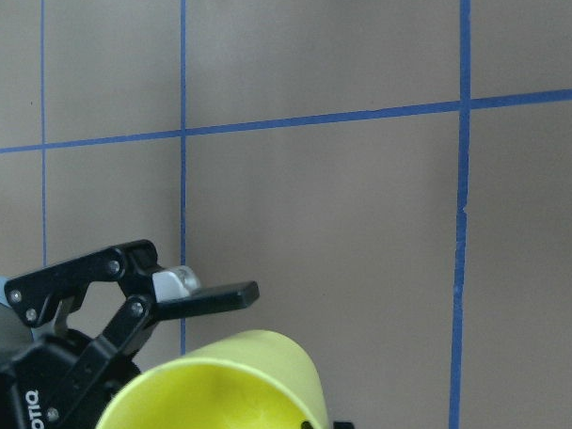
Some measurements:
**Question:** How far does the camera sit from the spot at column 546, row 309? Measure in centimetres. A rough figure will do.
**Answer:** About 40 cm.

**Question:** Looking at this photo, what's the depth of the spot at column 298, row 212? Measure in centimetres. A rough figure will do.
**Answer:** About 54 cm.

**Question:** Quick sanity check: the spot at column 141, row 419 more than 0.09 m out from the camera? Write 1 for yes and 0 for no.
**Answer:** 1

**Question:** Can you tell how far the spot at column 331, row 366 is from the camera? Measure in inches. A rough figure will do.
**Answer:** About 21 in.

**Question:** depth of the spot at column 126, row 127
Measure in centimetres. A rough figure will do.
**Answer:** About 73 cm.

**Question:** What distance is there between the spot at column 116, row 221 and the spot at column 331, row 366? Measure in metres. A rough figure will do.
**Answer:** About 0.45 m.

